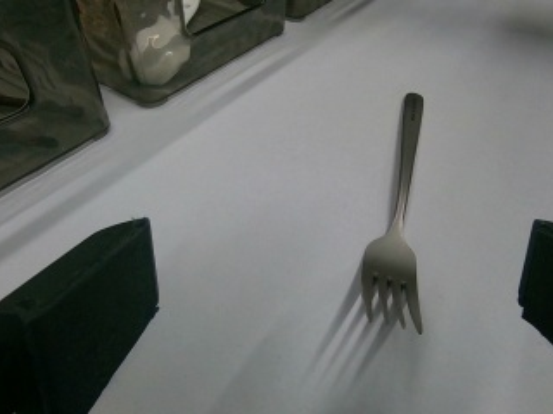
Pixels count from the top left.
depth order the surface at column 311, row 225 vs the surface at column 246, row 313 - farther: surface at column 311, row 225
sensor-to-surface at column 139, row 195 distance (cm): 18.0
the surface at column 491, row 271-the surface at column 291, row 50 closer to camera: surface at column 491, row 271
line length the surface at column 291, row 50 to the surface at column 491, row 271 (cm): 21.5
